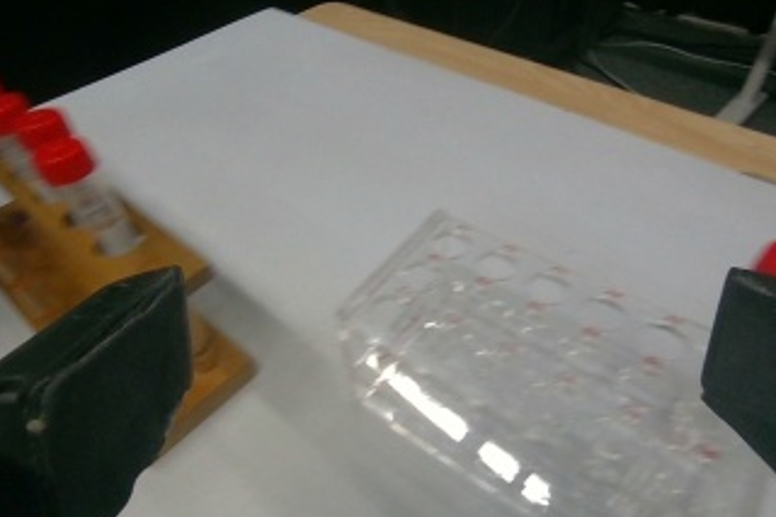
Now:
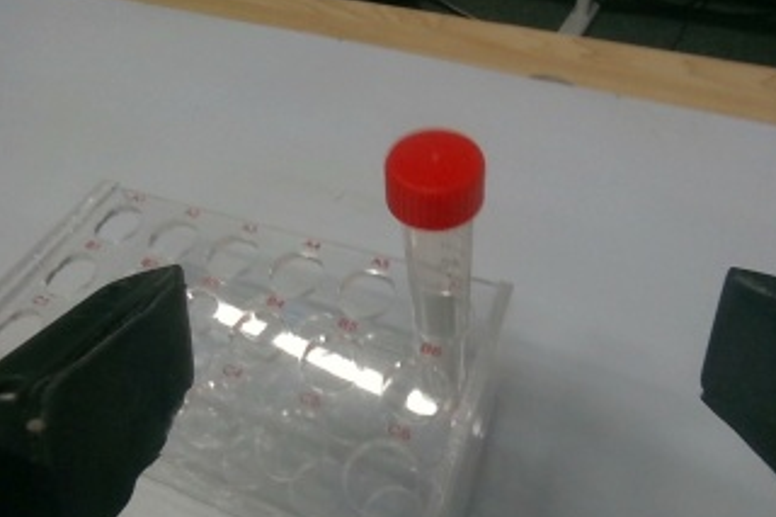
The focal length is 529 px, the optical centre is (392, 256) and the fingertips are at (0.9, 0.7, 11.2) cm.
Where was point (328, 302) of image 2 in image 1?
[631, 341]
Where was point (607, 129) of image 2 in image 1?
out of view
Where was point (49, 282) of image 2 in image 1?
[404, 278]
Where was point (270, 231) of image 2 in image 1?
[578, 276]
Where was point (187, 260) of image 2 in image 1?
[508, 285]
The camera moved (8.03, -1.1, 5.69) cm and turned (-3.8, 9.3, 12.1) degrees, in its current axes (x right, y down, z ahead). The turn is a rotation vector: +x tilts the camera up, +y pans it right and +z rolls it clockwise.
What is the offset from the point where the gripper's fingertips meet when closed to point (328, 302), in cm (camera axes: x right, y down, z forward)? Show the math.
Same point in image 1: (631, 341)
Lens distortion: small
Without the rotation = (631, 341) rotated by (3.8, -9.3, -12.1) degrees = (541, 262)
Shift in x = 541 - 328 = 213 px
Pixels from centre = 541 - 392 = 149 px
Depth = (focal length × move right - pixels from centre × move ahead) / shift = (529 × 8.03 - 149 × 5.69) / 213 = (4247.87 - 847.81) / 213 = 3400.06 / 213 = 16.0 cm
Right of the camera = (x - centre x) × depth / focal length = (328 - 392) × 16.0 / 529 = -1.9 cm
Down from the camera = (y - centre y) × depth / focal length = (302 - 256) × 16.0 / 529 = 1.4 cm
Offset = (right, down, depth) - fingertips = (-1.9, 1.4, 16.0) - (0.9, 0.7, 11.2) = (-2.8, 0.7, 4.8) cm
Would closing now pinch that exact spot? no
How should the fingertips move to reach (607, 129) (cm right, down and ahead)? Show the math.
Same point in image 1: out of view, so can't triangulate
Depth ≈ 30.6 cm
Right of the camera = (x - centre x) × depth / focal length = (607 - 392) × 30.6 / 529 = 12.4 cm
Down from the camera = (y - centre y) × depth / focal length = (129 - 256) × 30.6 / 529 = -7.3 cm
Offset = (right, down, depth) - fingertips = (12.4, -7.3, 30.6) - (0.9, 0.7, 11.2) = (11.5, -8.0, 19.4) cm
Would closing now pinch that exact spot? no
